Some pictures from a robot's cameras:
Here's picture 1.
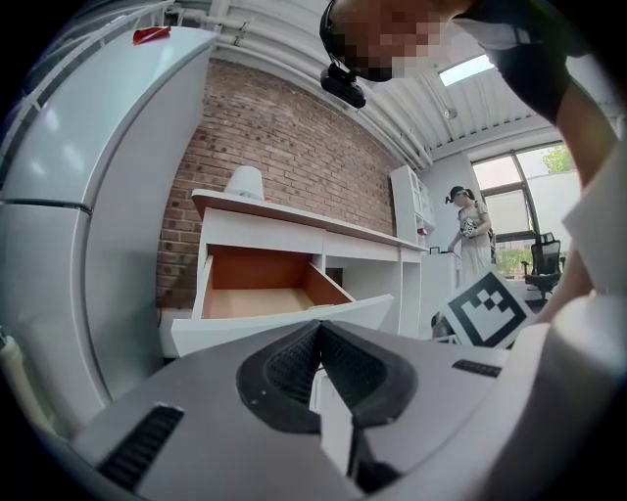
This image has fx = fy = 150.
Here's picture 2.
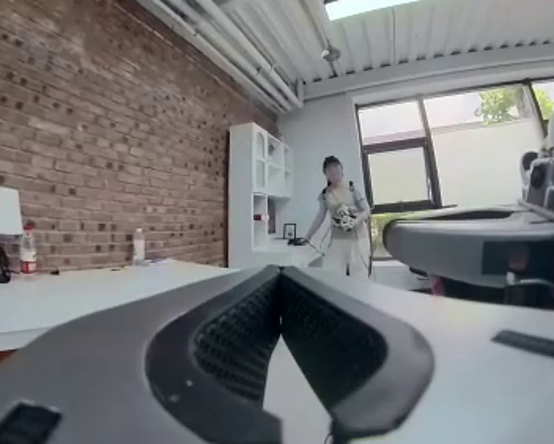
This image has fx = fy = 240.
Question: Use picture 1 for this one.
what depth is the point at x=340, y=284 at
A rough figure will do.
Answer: around 108 centimeters

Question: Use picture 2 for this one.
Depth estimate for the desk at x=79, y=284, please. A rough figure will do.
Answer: around 85 centimeters

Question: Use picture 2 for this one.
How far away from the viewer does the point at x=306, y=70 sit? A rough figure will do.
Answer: around 261 centimeters

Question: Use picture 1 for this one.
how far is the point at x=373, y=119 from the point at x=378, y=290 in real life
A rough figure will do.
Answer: around 216 centimeters

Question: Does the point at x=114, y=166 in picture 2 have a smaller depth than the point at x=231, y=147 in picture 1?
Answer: nope

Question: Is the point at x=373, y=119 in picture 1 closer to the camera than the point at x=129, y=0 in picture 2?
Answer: nope

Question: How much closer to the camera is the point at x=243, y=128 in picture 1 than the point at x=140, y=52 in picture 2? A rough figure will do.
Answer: 37 centimeters

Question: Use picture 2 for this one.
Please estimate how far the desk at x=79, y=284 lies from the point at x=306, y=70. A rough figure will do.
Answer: around 309 centimeters

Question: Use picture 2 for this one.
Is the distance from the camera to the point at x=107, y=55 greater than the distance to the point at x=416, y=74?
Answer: nope

